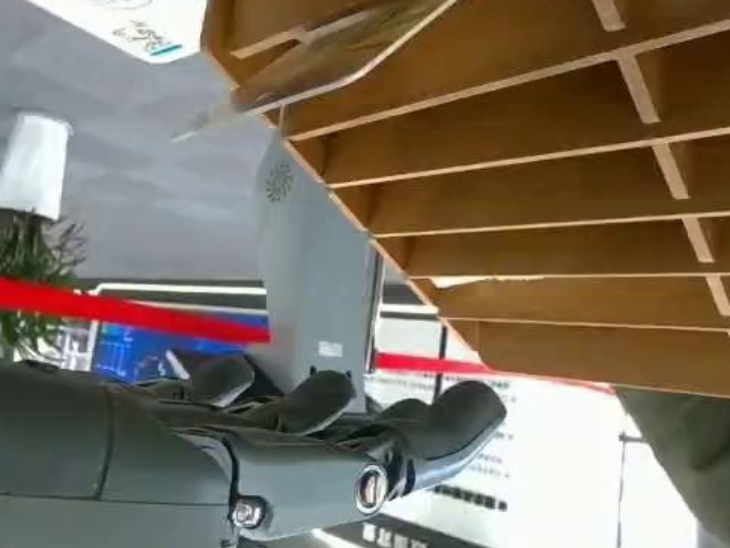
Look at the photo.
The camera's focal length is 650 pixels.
Looking through the camera, the surface at [696, 458] is about 0.677 m away.
From the viewpoint of this photo, the surface at [253, 39] is 0.172 m away.
The nearer to the camera, of the surface at [285, 12] and the surface at [360, 140], is the surface at [285, 12].
distance from the surface at [696, 458] to the surface at [309, 286] is roughly 0.825 m
The distance from the surface at [253, 39] to the surface at [285, 12] is 0.013 m.
From the look of it, the surface at [288, 357] is 1.323 m from the camera.
Of the surface at [309, 286] and the surface at [435, 533], the one in front from the camera's view is the surface at [309, 286].
